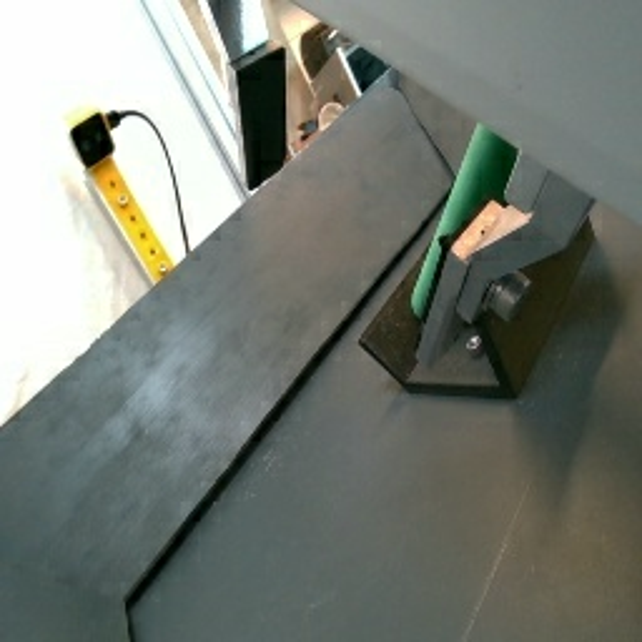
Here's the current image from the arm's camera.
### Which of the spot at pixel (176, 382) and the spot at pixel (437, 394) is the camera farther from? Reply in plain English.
Between the spot at pixel (176, 382) and the spot at pixel (437, 394), the object deeper in the scene is the spot at pixel (176, 382).

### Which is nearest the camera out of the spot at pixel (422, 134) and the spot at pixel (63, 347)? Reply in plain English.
Between the spot at pixel (422, 134) and the spot at pixel (63, 347), the one that comes first in depth is the spot at pixel (63, 347).

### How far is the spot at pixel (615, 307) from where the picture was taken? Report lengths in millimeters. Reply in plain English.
The spot at pixel (615, 307) has a depth from the camera of 199 mm.

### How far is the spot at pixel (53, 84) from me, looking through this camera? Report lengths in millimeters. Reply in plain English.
The spot at pixel (53, 84) has a depth from the camera of 511 mm.

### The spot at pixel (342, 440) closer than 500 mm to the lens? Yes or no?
yes

